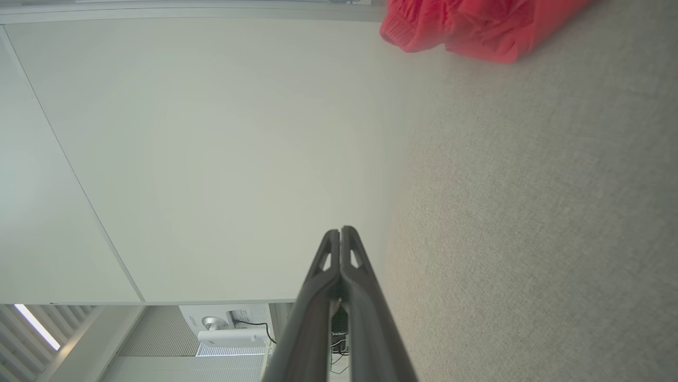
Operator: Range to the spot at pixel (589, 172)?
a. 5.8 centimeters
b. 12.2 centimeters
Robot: b
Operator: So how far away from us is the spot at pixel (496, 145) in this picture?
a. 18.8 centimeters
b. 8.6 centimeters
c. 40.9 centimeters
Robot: a
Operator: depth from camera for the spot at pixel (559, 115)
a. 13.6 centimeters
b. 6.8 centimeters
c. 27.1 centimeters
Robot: a
